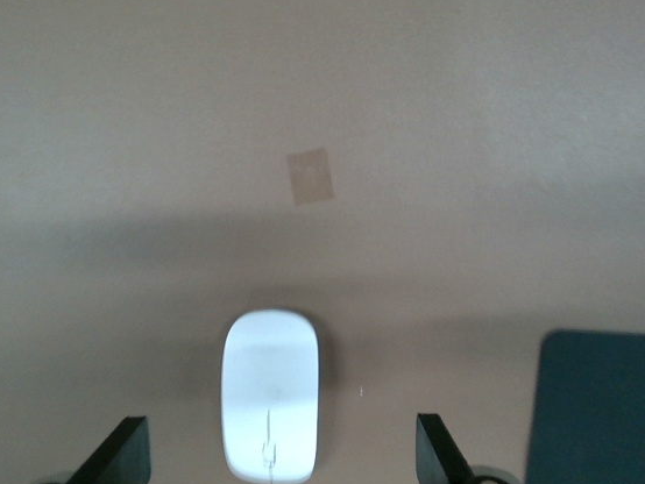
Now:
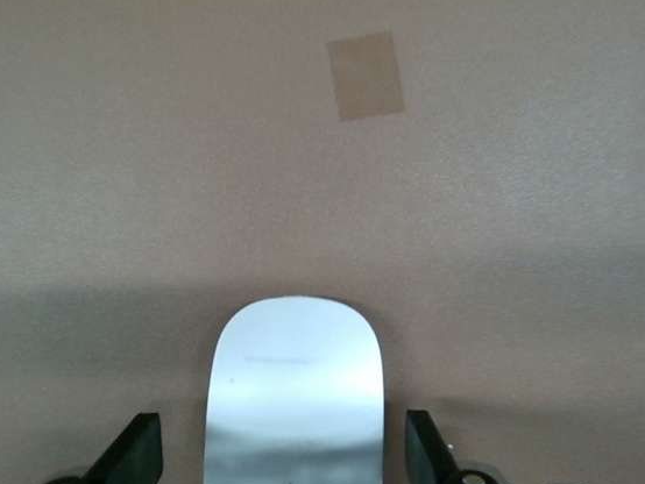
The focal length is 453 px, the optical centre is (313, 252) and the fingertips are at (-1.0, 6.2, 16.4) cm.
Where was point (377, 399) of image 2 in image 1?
[317, 374]
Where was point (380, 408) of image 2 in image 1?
[318, 379]
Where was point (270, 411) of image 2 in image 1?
[257, 378]
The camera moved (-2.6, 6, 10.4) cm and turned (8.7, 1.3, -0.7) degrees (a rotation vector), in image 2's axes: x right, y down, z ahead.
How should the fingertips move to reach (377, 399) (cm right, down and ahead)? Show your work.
In image 1: (317, 374)
Lens distortion: small
Corrected for the turn = (317, 374) rotated by (-8.7, -1.3, 0.7) degrees = (305, 452)
Parallax in x = 305 - 377 = -72 px
Pixels from centre = 305 - 313 = -8 px
Depth = (focal length * move right - pixels from centre * move ahead) / parallax = (453 * (-2.6) - (-8) * 10.4) / (-72) = (-1177.8 - (-83.2)) / (-72) = -1094.6 / (-72) = 15.2 cm
Right of the camera = (x - centre x) * depth / focal length = (377 - 313) * 15.2 / 453 = 2.1 cm
Down from the camera = (y - centre y) * depth / focal length = (399 - 252) * 15.2 / 453 = 4.9 cm
Offset = (right, down, depth) - fingertips = (2.1, 4.9, 15.2) - (-1.0, 6.2, 16.4) = (3.1, -1.3, -1.2) cm
Between the fingers? maybe
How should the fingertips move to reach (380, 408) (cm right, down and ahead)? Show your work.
In image 1: (318, 379)
Lens distortion: small
Corrected for the turn = (318, 379) rotated by (-8.7, -1.3, 0.7) degrees = (306, 457)
Parallax in x = 306 - 380 = -74 px
Pixels from centre = 306 - 313 = -7 px
Depth = (focal length * move right - pixels from centre * move ahead) / parallax = (453 * (-2.6) - (-7) * 10.4) / (-74) = (-1177.8 - (-72.8)) / (-74) = -1105 / (-74) = 14.9 cm
Right of the camera = (x - centre x) * depth / focal length = (380 - 313) * 14.9 / 453 = 2.2 cm
Down from the camera = (y - centre y) * depth / focal length = (408 - 252) * 14.9 / 453 = 5.1 cm
Offset = (right, down, depth) - fingertips = (2.2, 5.1, 14.9) - (-1.0, 6.2, 16.4) = (3.2, -1.1, -1.5) cm
Between the fingers? maybe
